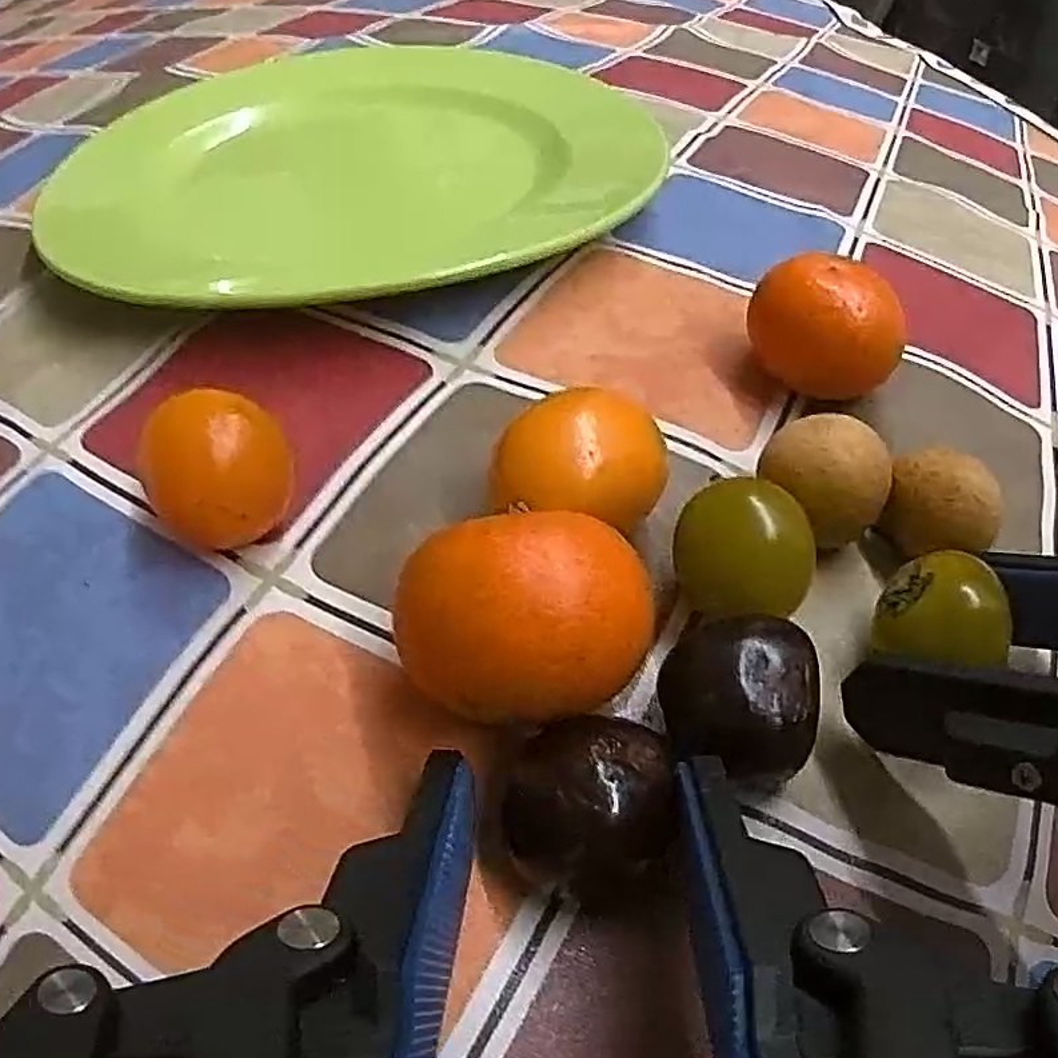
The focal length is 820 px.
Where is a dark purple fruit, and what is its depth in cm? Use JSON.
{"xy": [590, 803], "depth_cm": 11.0}
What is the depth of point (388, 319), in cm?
20.7
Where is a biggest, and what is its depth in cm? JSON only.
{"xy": [520, 613], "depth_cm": 11.3}
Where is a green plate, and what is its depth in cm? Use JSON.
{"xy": [340, 176], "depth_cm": 25.3}
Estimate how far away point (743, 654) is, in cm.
12.5
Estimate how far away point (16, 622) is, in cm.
14.0
